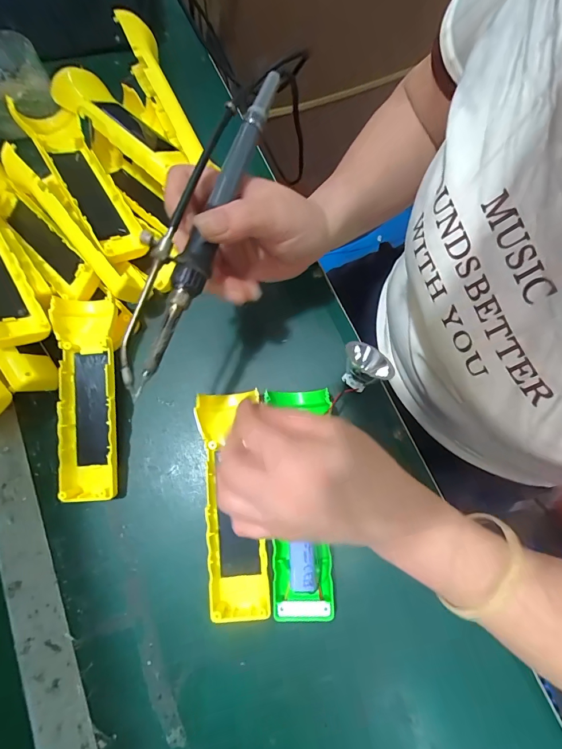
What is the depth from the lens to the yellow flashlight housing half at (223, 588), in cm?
28.0
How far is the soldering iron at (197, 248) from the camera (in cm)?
21.2
